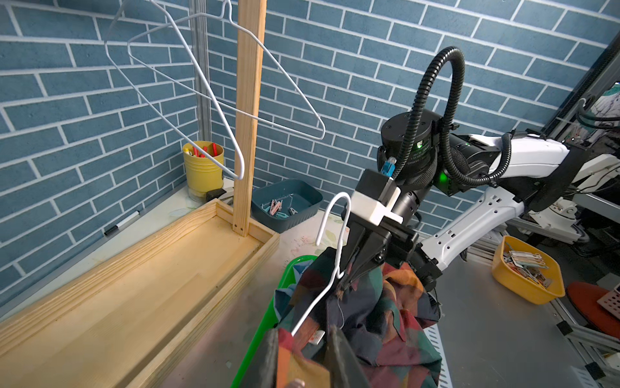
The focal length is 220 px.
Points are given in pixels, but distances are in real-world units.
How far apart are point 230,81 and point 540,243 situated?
61.60 inches

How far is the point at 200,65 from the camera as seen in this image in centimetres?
69.2

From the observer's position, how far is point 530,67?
0.536 m

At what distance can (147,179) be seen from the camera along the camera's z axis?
2.096 ft

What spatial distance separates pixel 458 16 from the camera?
20.39 inches

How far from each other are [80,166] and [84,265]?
19.9 cm

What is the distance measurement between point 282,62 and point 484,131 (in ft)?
2.037

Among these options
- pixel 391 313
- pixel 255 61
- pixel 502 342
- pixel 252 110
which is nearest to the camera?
pixel 391 313

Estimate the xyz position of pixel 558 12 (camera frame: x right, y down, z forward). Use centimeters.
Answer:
(56.5, -40.6, 48.3)

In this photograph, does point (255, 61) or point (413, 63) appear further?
point (413, 63)

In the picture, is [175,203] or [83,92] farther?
[175,203]

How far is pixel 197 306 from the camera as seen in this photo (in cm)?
44.9

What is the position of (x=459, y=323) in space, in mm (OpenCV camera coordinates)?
(405, 277, 557)

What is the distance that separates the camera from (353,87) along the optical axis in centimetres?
64.4

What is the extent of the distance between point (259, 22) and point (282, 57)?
0.320 meters

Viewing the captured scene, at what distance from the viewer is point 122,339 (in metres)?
0.379

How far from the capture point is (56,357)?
34.0cm

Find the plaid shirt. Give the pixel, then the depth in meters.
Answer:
(386,302), 0.311 meters
